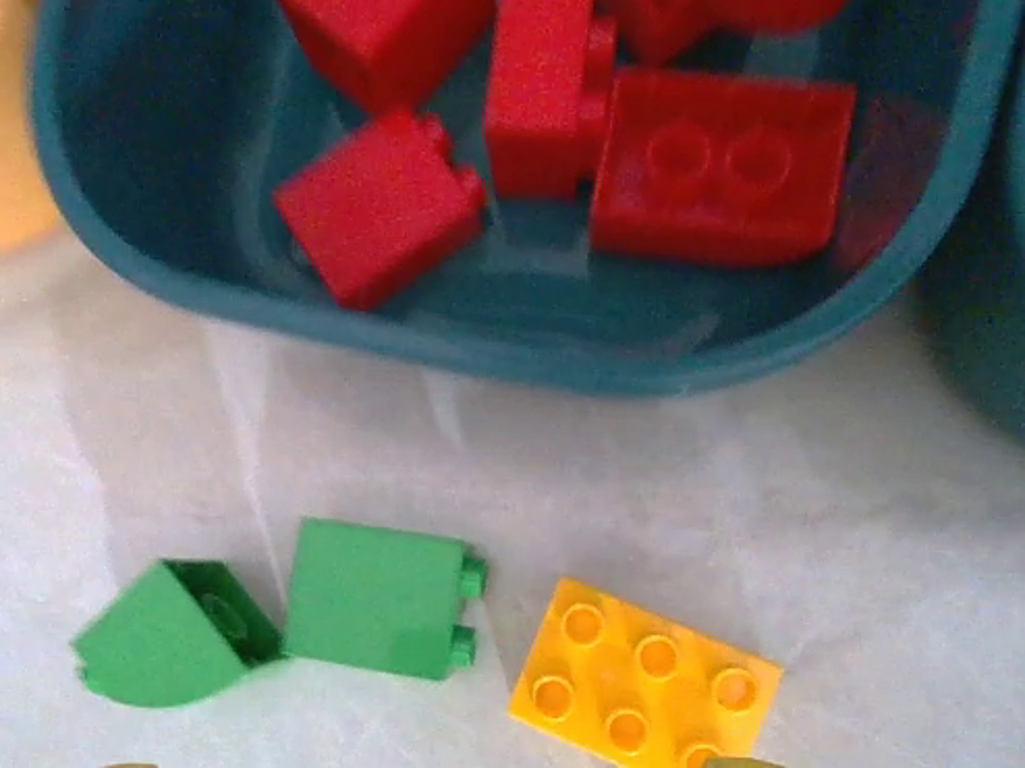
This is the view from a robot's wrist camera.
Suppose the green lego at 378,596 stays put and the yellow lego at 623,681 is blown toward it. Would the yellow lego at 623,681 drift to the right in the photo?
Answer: no
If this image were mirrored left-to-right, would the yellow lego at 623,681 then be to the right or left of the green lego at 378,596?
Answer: left
